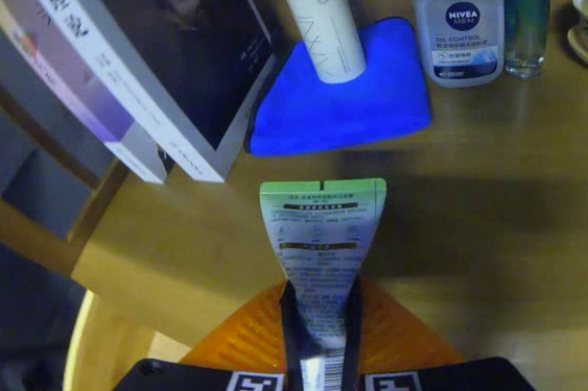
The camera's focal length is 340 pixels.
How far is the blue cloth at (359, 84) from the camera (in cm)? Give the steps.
Real span ≈ 12.8 cm
Edge pixels: (260, 105), (422, 71)
Span in pixels = √((422 − 260)² + (105 − 71)²) = 166 px
Depth = focal length × real span ÷ span in pixels = 340 × 12.8 ÷ 166 = 26.2 cm
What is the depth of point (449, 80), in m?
0.24
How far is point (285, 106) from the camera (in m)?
0.26
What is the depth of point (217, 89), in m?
0.24
